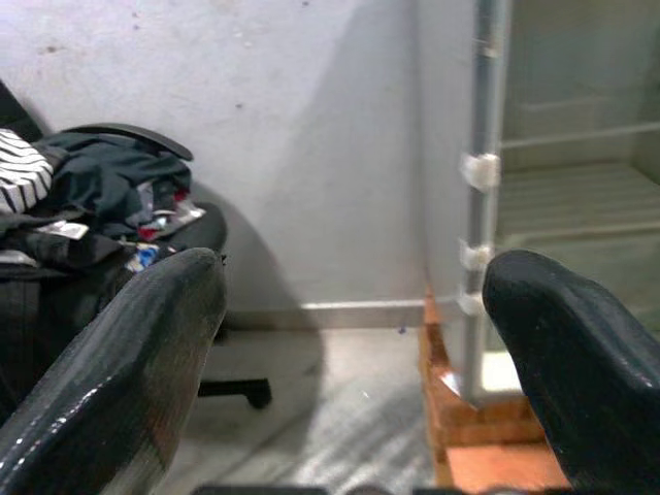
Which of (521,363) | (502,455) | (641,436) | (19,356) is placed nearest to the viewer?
(641,436)

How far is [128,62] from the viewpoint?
90.3 cm

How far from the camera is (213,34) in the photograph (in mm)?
858

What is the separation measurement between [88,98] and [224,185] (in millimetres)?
358

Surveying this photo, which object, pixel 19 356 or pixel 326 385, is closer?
pixel 19 356

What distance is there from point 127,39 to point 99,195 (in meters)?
0.371

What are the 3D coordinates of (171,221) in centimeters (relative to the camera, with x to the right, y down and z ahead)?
(-32.2, -5.5, 84.4)

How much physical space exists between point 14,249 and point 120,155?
30.9 centimetres

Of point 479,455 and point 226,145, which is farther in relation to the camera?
point 226,145

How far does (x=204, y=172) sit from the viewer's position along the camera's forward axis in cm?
101.9

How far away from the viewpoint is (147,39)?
2.873ft

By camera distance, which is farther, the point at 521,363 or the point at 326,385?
the point at 326,385

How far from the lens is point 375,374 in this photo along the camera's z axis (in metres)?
1.066

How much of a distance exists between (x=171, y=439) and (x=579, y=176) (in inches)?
35.57

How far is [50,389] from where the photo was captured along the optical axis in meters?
0.057

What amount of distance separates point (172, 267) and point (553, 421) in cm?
7.6

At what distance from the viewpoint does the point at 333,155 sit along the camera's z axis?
959 millimetres

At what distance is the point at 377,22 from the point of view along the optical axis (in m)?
0.816

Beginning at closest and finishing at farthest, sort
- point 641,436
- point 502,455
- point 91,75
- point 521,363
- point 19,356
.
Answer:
point 641,436 < point 521,363 < point 19,356 < point 502,455 < point 91,75

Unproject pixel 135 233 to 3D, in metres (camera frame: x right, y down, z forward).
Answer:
(-0.360, -0.027, 0.767)

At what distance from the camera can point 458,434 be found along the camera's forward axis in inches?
31.57

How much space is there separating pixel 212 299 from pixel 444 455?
33.91 inches

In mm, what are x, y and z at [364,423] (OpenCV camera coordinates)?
(76, 400, 955)
